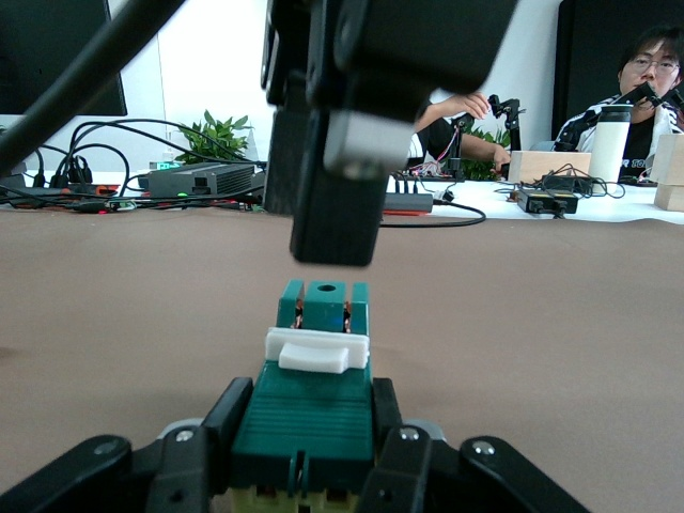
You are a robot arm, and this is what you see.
[request] Check: pixel x=274, y=198 nearer than 40 cm to camera?
[reply] Yep.
[request] Distance of pixel x=478, y=231 from the lens, in cm?
[reply] 55.5 cm.
[request] Is pixel x=498, y=359 set back farther from the camera than pixel x=292, y=497?
[reply] Yep.
[request] Please report the distance between the lens and pixel x=363, y=83. I need it in cm.
[reply] 9.4 cm.
